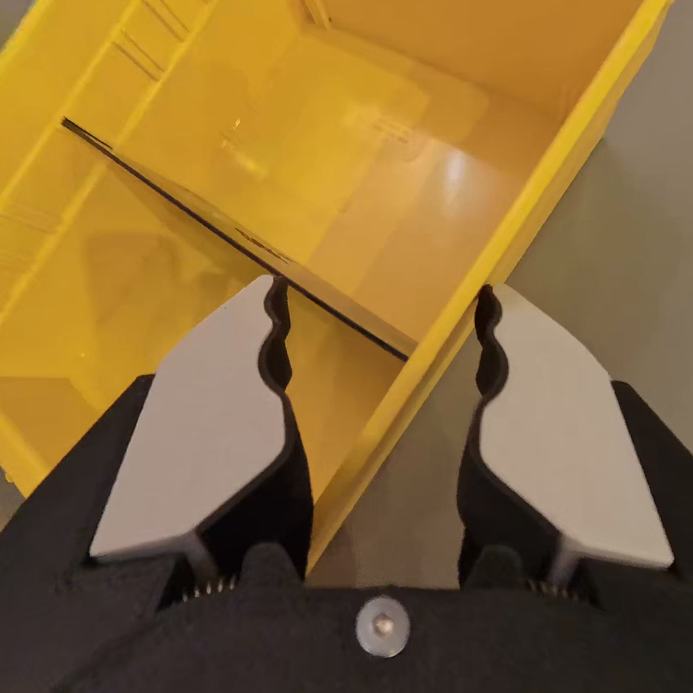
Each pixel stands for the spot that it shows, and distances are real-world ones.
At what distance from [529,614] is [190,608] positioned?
38mm

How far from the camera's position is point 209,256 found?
254mm

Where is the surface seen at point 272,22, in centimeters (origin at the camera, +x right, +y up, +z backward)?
(-4.0, 18.2, -24.2)

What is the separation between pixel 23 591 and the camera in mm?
61

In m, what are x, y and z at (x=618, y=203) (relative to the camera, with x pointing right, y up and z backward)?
(0.121, 0.064, -0.185)

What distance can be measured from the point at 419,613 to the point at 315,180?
0.22 m

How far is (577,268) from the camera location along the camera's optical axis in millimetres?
188

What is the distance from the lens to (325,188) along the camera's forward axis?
23.6cm

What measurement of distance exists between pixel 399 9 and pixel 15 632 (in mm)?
250

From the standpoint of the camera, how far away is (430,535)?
19.9 centimetres

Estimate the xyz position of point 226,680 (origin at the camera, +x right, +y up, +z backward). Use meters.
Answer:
(-0.012, -0.033, -0.049)

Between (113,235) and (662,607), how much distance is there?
271 mm

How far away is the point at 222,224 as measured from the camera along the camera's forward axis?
195mm

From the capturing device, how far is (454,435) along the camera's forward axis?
200 mm

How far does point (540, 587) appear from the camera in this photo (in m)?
0.07

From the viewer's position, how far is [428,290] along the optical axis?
20.8 cm
